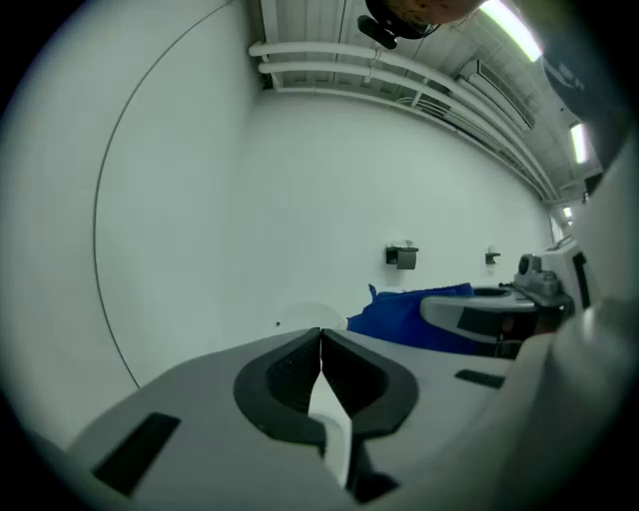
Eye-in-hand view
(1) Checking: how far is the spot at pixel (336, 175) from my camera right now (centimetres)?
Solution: About 94.8 cm from the camera.
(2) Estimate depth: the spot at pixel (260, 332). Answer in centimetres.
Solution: The depth is 82.6 cm.
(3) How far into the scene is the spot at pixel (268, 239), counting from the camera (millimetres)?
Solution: 884 mm.
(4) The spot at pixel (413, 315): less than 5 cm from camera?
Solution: no
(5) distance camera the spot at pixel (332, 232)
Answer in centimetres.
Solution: About 91.1 cm from the camera.
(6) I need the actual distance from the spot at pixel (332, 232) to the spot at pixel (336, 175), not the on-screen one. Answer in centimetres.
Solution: Close to 40.7 cm.
